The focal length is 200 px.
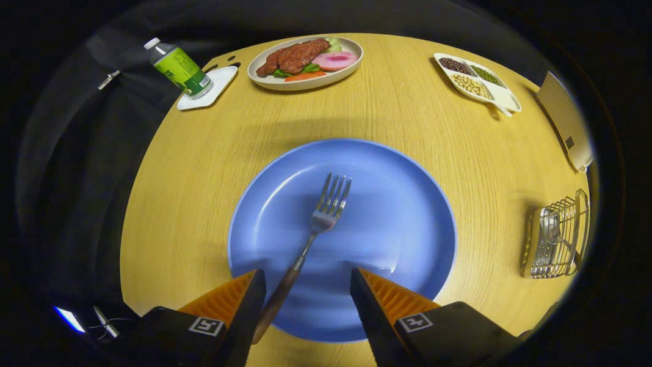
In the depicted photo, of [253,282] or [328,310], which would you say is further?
[328,310]

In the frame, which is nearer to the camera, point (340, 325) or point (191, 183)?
point (340, 325)

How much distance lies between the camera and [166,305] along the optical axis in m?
0.164

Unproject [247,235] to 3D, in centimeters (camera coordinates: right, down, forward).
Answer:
(-7.4, 5.6, 17.3)

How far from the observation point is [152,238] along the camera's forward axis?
21.0 cm

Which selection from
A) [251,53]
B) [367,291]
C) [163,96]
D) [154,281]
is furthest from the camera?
[163,96]

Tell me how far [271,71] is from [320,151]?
0.723ft

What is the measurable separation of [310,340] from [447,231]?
0.154 metres

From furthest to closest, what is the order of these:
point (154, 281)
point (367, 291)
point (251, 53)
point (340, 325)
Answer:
point (251, 53)
point (154, 281)
point (340, 325)
point (367, 291)

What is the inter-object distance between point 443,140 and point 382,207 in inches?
4.85

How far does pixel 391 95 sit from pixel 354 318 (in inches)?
11.70

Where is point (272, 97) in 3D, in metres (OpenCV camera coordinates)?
(-0.077, -0.151, 0.270)

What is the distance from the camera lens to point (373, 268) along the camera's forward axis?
157mm

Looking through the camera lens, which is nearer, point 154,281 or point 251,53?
point 154,281

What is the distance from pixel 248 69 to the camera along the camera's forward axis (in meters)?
0.276

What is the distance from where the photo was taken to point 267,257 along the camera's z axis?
16.9 cm

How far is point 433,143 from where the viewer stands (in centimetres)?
20.2

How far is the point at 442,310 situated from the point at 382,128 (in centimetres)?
20.8

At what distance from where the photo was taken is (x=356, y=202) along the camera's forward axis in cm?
18.4

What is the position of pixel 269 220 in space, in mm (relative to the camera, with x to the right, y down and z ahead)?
(-54, 40, 183)

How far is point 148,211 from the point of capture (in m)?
0.232

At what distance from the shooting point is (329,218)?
0.577 feet

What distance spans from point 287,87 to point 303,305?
0.300m
